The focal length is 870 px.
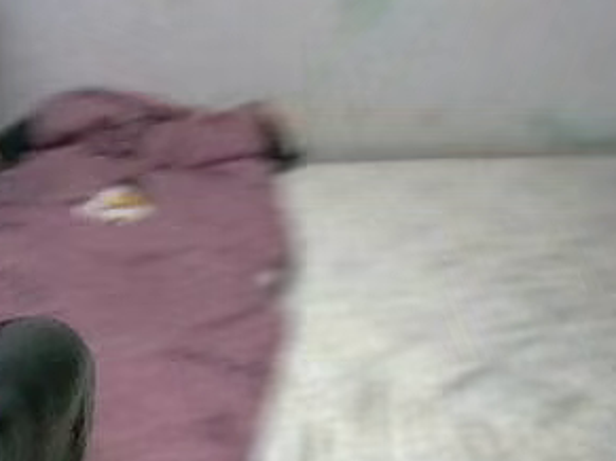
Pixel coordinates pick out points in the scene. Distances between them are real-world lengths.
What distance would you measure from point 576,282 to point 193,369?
44.0 cm

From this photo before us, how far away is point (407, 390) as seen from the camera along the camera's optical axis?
0.749m

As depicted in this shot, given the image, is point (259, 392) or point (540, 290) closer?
point (259, 392)

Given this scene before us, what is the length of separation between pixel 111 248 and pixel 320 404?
0.367 m

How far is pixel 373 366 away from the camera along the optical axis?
788mm

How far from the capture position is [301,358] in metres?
0.810

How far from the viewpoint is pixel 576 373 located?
766 mm

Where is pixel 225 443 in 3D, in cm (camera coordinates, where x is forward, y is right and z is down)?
(65.3, -6.2, 16.3)

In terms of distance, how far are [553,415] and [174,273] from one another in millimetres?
427

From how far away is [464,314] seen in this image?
0.883 metres

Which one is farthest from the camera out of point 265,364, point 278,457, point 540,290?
point 540,290

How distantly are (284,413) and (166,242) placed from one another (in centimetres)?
34.4

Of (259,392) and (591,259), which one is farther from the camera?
(591,259)

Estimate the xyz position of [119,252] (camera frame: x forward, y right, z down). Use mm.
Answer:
(980, -210, 27)

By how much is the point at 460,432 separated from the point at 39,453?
2.084 ft

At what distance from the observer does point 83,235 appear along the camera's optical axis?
39.76 inches

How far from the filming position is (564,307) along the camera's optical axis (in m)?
0.885

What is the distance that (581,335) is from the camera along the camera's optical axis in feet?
2.725

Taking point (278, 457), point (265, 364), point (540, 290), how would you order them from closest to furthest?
1. point (278, 457)
2. point (265, 364)
3. point (540, 290)

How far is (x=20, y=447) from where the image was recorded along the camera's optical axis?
0.077m

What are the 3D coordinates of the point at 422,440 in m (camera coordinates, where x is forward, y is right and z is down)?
(0.676, 0.091, 0.167)

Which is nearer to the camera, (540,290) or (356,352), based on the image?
(356,352)

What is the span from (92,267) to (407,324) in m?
0.348
